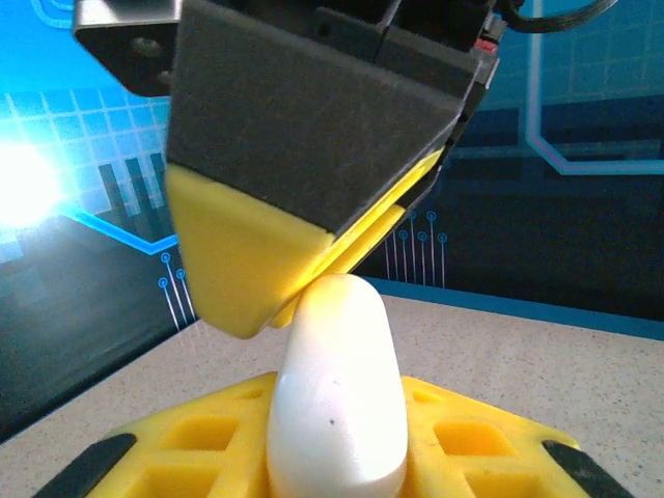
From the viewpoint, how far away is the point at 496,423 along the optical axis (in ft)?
0.21

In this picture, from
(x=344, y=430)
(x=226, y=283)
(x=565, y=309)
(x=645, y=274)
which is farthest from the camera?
(x=565, y=309)

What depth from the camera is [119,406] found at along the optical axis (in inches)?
20.87

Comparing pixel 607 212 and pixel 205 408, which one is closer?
pixel 205 408

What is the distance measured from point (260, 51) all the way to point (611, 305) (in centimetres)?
66.9

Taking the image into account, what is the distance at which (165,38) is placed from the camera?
0.13m

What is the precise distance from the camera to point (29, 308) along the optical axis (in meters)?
0.53

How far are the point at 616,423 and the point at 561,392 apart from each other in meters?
0.06

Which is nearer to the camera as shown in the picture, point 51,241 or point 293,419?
point 293,419

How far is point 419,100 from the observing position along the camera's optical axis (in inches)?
2.76

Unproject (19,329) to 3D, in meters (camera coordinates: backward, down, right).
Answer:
(-0.523, 0.106, -0.409)

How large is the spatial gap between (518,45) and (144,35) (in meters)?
0.55

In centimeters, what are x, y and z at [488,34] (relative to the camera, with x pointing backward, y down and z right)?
(-10.2, -5.4, 4.0)

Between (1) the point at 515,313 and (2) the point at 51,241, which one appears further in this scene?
(1) the point at 515,313

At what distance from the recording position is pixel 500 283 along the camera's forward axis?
665 mm

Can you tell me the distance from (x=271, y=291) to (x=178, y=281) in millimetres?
687

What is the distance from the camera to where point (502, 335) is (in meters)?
0.56

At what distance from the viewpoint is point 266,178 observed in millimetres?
73

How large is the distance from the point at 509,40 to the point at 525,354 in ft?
1.36

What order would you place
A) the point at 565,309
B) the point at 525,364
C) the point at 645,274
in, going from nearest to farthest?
1. the point at 525,364
2. the point at 645,274
3. the point at 565,309

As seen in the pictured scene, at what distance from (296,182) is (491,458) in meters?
0.05

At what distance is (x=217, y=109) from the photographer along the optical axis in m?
0.07

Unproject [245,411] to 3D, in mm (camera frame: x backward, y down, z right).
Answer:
(-70, 29, -15)
